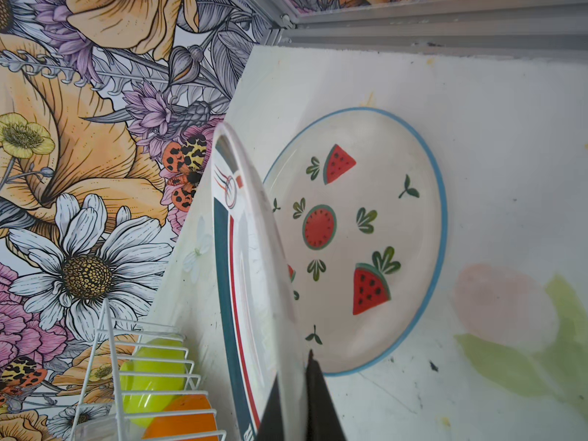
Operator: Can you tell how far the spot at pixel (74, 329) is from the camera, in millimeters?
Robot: ~530 mm
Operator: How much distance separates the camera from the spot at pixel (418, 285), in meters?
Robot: ~0.156 m
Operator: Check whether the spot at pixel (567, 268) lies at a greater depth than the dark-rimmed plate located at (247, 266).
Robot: No
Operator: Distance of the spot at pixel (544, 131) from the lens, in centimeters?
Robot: ~13.3 cm
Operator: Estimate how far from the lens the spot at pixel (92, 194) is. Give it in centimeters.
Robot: ~44.1 cm
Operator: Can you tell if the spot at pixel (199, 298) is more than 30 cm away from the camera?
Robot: Yes
